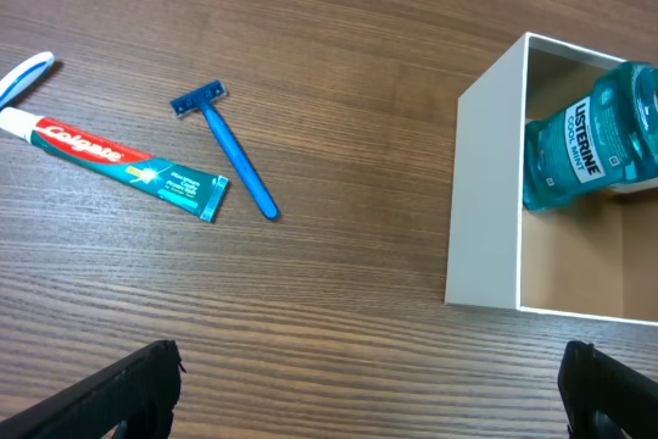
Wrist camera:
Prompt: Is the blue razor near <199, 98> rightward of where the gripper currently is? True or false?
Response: false

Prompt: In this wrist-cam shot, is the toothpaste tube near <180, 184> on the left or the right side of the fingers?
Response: left

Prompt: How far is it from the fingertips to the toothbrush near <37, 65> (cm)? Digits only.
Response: 32.6

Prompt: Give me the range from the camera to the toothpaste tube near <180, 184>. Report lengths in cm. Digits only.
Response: 28.0

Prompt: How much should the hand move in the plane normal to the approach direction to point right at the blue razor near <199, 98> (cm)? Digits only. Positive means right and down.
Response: (-12.9, -2.5)

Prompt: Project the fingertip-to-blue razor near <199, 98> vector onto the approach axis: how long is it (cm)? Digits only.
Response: 23.3

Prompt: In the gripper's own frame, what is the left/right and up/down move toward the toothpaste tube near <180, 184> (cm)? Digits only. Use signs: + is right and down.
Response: (-13.6, 2.8)

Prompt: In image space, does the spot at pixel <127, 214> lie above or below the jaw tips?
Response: above

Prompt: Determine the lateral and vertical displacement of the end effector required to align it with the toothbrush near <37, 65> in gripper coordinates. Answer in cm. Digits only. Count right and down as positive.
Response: (-23.4, -4.9)

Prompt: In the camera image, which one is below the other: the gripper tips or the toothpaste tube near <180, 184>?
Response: the gripper tips

